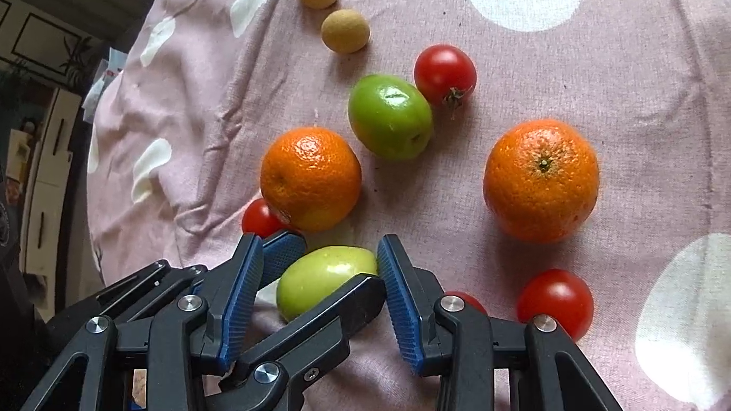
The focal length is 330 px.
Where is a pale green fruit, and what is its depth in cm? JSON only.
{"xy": [322, 272], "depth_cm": 11.5}
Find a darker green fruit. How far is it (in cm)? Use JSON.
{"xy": [390, 117], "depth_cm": 12.3}
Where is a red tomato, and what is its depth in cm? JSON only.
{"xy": [261, 217], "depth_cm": 15.5}
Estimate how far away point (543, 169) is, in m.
0.08
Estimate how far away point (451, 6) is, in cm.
15.1
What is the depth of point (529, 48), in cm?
12.2
